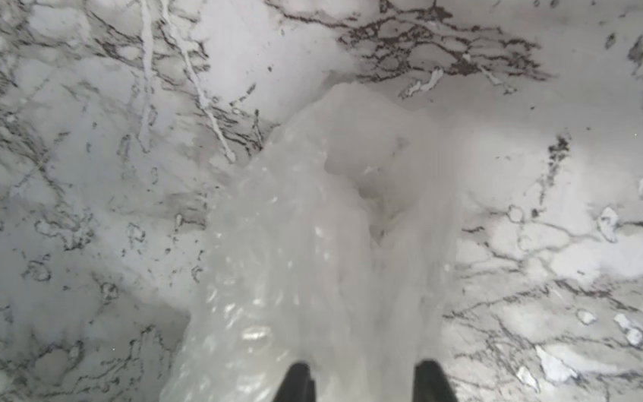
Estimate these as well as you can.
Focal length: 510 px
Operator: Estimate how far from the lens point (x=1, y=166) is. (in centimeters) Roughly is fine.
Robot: About 24 cm.
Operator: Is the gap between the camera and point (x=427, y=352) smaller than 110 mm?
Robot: no
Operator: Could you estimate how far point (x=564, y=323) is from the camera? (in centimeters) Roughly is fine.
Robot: Somewhere near 16 cm.
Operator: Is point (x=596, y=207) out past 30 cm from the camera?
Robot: no
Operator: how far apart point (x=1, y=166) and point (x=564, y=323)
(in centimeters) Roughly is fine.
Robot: Straight line: 24 cm.
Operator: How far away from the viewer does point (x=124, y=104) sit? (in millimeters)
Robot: 212 mm.
